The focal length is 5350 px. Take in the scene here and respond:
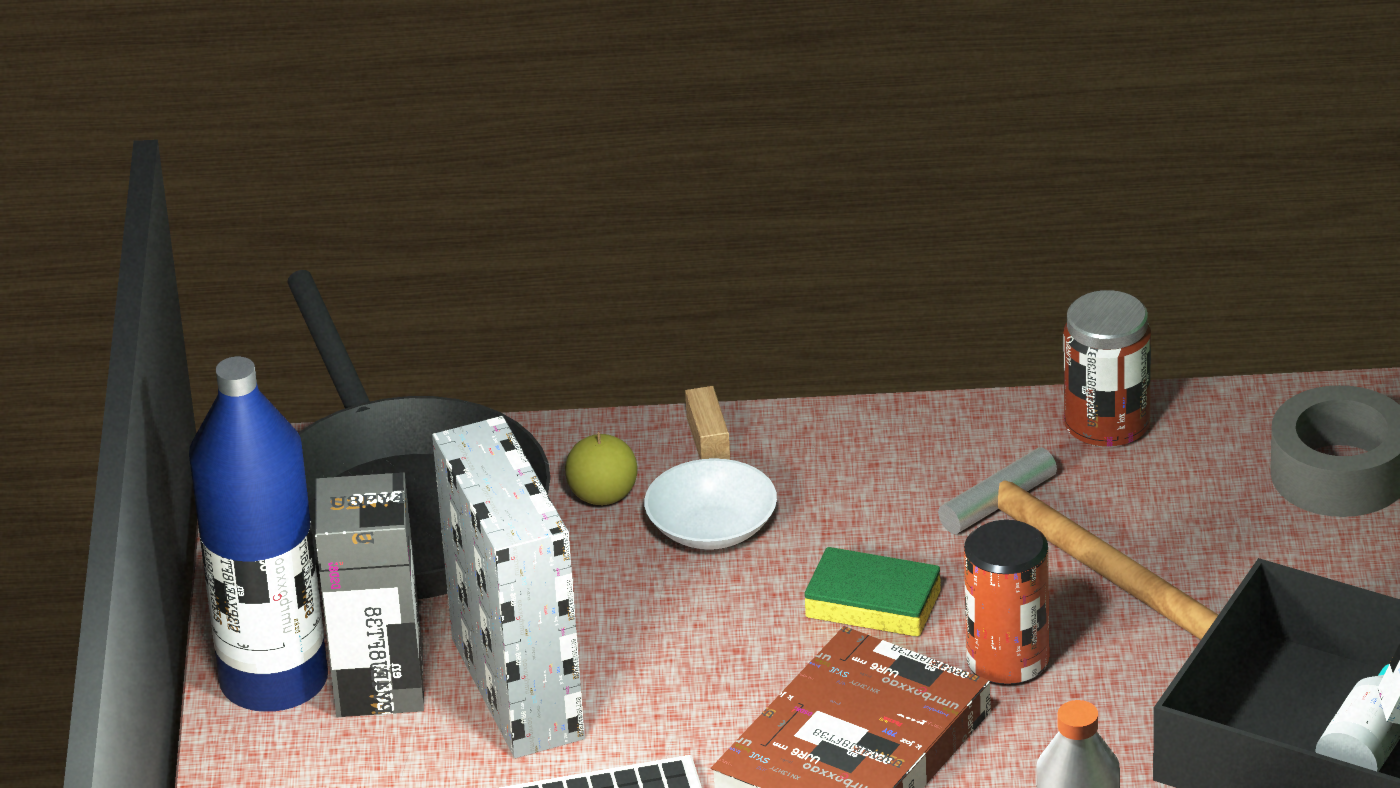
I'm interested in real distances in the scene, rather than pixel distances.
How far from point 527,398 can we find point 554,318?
147mm

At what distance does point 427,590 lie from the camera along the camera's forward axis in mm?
4361

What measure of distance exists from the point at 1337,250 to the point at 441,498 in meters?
2.011

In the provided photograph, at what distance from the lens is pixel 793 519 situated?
4436 millimetres

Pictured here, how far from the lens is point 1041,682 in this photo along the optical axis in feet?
13.968

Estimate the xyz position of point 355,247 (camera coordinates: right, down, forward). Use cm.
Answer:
(-39.2, -16.7, 609.6)

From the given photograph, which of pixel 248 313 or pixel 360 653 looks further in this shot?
pixel 248 313

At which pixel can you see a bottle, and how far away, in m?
[257, 547], 4.171 m

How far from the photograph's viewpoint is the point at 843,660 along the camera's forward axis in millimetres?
4239

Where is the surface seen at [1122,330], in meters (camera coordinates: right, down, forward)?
(0.349, -0.052, 4.424)

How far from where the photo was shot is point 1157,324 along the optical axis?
232.67 inches

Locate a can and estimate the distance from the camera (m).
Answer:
[1007,601], 4.199 m

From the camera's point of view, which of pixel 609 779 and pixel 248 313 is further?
pixel 248 313

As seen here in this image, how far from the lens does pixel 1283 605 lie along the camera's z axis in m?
4.260

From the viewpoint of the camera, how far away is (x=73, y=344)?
235.18 inches

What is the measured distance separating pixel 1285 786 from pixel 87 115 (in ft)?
8.550

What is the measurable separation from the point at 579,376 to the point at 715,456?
1.399 m

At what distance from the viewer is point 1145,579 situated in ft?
14.154

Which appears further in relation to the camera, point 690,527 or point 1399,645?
point 690,527
